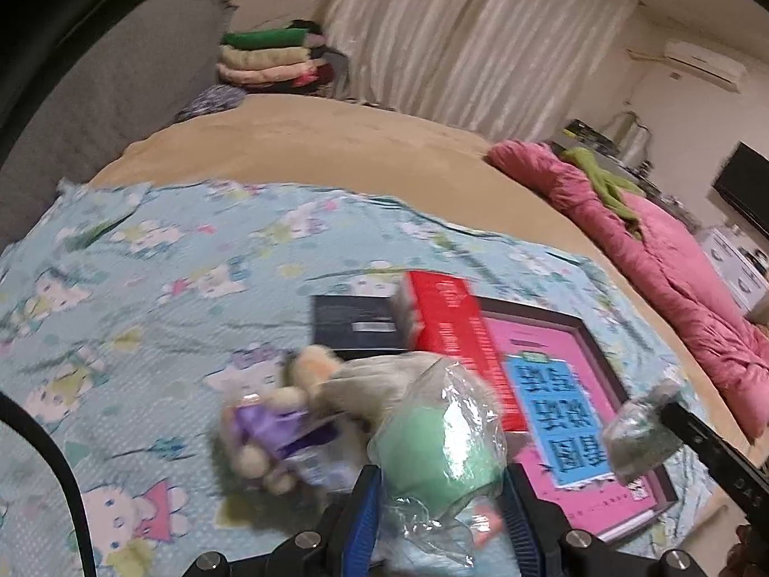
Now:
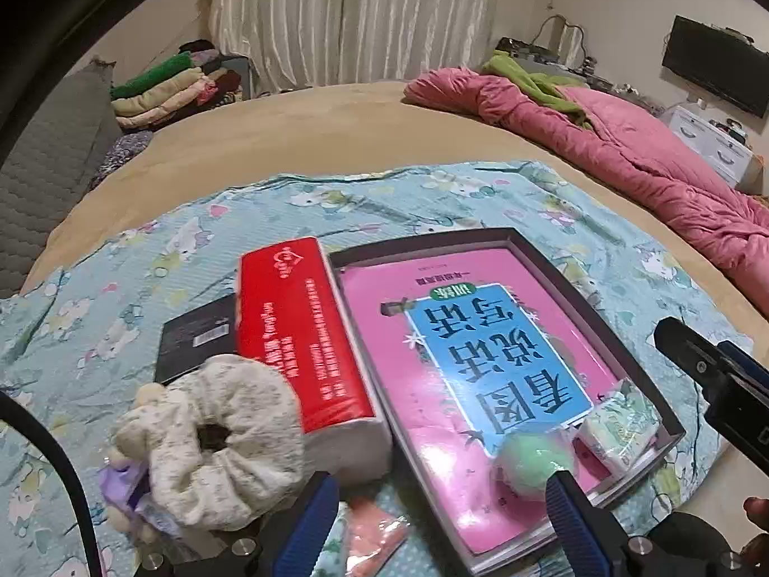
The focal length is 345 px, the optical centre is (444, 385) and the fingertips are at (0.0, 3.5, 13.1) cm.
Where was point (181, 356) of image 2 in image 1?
[344, 333]
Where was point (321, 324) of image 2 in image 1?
[491, 356]
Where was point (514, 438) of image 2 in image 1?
[571, 477]
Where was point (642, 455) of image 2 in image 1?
[644, 512]
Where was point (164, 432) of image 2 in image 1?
[400, 399]
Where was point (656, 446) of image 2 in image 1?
[654, 508]
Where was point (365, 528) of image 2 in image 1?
[479, 518]
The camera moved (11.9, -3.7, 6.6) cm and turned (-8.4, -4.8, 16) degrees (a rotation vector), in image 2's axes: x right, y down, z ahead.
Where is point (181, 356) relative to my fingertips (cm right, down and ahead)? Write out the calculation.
Same point in image 1: (344, 333)
Lens distortion: too large to triangulate
Estimated depth ~ 19.5 cm
Right of the camera ~ -19.1 cm
Down from the camera ~ -2.1 cm
From the fingertips = (right, down, depth) - fingertips = (-19.1, -2.1, 19.5) - (0.0, 3.5, 13.1) = (-19.1, -5.6, 6.4) cm
Between the fingers? no
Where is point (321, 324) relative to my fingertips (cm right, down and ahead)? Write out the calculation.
Same point in image 1: (491, 356)
Lens distortion: small
Without the rotation = (491, 356) rotated by (8.4, 4.8, -16) degrees = (505, 287)
Shift in x = 505 - 321 = 184 px
Pixels from centre = 505 - 444 = 61 px
Depth = (focal length * move right - pixels from centre * move ahead) / shift = (345 * 11.9 - 61 * 6.6) / 184 = (4105.5 - 402.6) / 184 = 3702.9 / 184 = 20.1 cm
Right of the camera ~ -7.7 cm
Down from the camera ~ -3.8 cm
From the fingertips = (right, down, depth) - fingertips = (-7.7, -3.8, 20.1) - (0.0, 3.5, 13.1) = (-7.7, -7.3, 7.0) cm
Between the fingers? no
